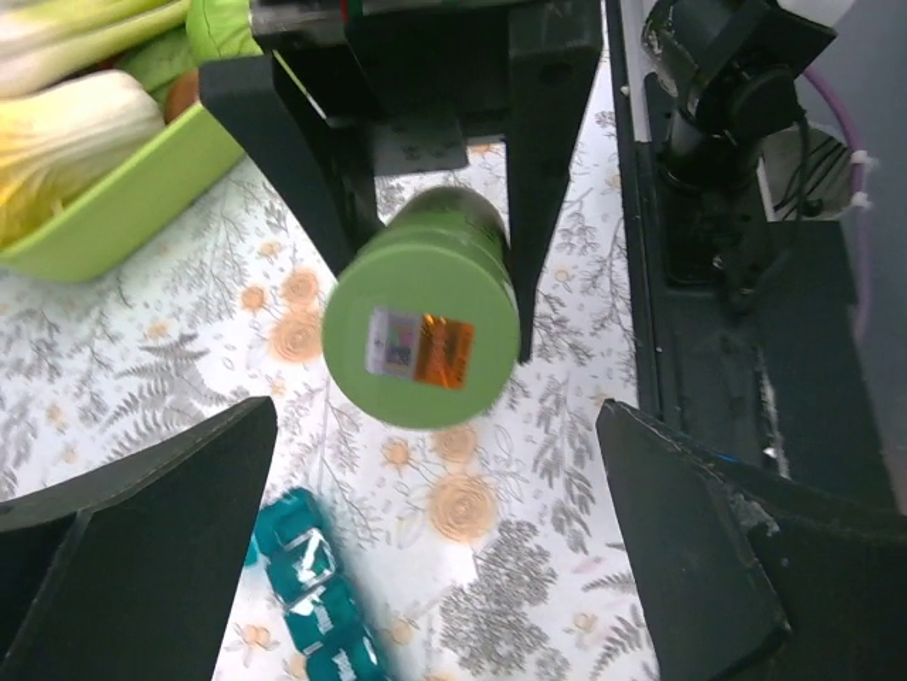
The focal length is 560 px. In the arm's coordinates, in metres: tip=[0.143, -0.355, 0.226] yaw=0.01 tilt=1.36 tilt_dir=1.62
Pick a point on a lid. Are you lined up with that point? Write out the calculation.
Lid: pixel (420, 339)
Spot straight below the gripper: (437, 412)
Offset right in the image ≈ -0.001 m
Offset up in the image ≈ 0.012 m
Image right, in the arm's axes = (cos(yaw), sin(yaw)) = (cos(0.01), sin(0.01)) = (1.000, 0.010)
Image up, in the arm's axes = (-sin(yaw), cos(yaw)) = (-0.010, 1.000)
Move = offset right × image right + offset up × image up = -0.001 × (1.000, 0.010) + 0.012 × (-0.010, 1.000) = (-0.001, 0.012) m
New position = tip + move = (0.143, -0.355) + (-0.001, 0.012) = (0.142, -0.343) m
Length of the move = √((-0.001)² + 0.012²) = 0.012 m
Lined up (within 0.02 m)? 0.012 < 0.02, so yes
